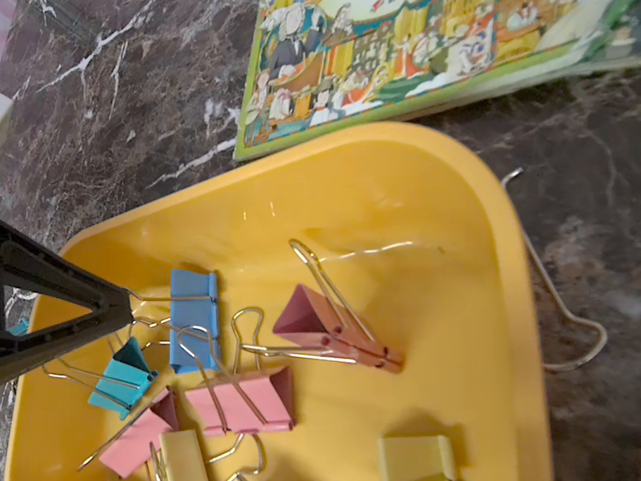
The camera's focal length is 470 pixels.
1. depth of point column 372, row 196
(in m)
Somewhere near 0.193 m.
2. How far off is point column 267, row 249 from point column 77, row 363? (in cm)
My estimate is 13.2 cm.
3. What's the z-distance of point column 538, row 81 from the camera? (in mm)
About 210 mm.
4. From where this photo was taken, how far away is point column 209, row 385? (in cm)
It's 22.4 cm away.
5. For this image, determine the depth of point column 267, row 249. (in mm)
The depth is 235 mm.
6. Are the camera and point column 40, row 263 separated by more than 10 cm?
Yes
